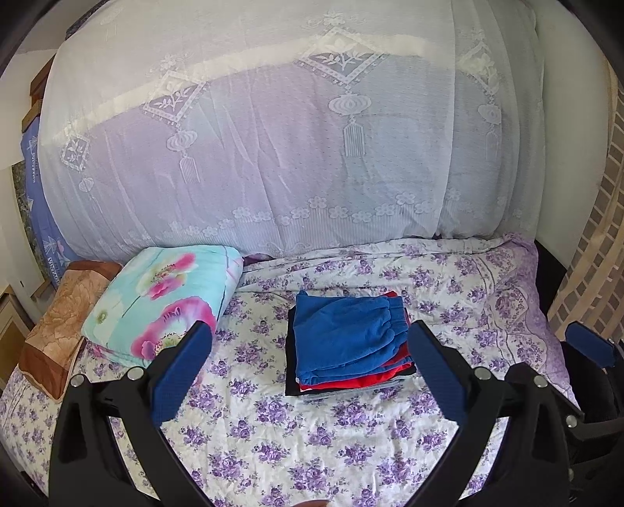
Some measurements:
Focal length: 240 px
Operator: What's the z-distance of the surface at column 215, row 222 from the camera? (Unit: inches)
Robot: 26.3 inches
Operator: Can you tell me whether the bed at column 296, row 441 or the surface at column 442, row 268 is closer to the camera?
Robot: the bed at column 296, row 441
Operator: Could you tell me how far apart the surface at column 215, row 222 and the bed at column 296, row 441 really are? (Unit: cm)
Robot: 60.4 centimetres
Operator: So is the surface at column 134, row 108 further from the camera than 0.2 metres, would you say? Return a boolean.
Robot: true
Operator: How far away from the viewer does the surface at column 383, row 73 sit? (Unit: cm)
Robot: 41.8 centimetres
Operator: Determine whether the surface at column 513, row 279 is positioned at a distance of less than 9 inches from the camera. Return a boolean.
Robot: false
